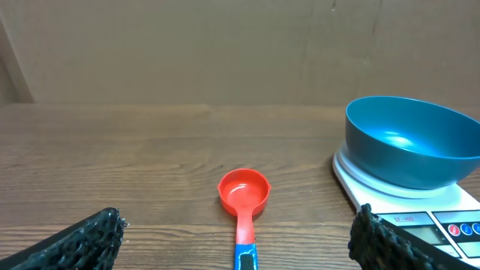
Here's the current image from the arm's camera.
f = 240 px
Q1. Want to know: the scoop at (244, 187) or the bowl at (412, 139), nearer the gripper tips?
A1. The scoop.

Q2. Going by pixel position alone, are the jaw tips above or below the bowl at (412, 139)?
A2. Below.

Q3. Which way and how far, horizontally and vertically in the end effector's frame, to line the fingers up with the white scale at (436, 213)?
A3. 0.23 m to the right, then 0.14 m down.

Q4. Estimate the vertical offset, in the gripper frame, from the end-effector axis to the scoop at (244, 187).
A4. 0.14 m down.

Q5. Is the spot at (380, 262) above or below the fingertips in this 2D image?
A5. Below.

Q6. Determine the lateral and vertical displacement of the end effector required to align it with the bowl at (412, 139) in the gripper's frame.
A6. 0.27 m to the right, then 0.10 m down.

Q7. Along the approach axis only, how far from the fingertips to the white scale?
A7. 0.15 m.

